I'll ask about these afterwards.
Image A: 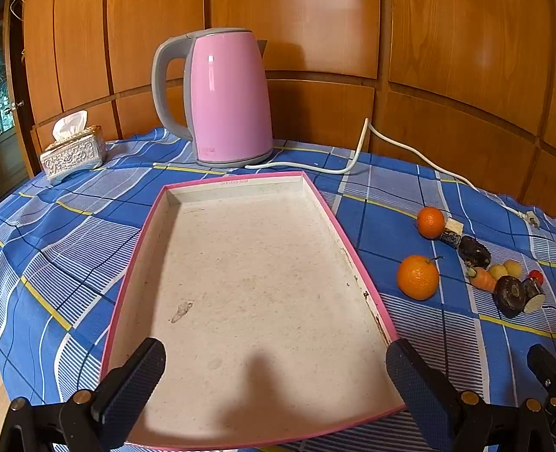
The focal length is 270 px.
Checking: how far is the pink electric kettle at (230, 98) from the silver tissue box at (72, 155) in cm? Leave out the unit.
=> 44.4
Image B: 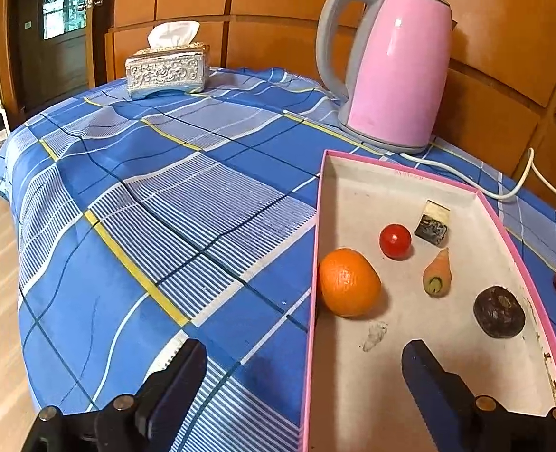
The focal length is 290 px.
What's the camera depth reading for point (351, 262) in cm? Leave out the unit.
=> 15.8
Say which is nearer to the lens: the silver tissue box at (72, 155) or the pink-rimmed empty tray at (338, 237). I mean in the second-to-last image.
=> pink-rimmed empty tray
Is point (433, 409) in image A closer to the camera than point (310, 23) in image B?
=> Yep
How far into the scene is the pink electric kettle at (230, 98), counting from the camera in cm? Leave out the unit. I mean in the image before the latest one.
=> 37.3
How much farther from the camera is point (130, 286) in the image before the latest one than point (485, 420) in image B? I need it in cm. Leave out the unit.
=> 14.0
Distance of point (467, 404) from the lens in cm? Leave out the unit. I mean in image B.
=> 5.9
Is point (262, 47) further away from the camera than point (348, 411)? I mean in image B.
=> Yep
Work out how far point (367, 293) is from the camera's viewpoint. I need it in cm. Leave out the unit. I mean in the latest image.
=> 15.2
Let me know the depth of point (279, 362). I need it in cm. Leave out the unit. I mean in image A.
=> 16.0
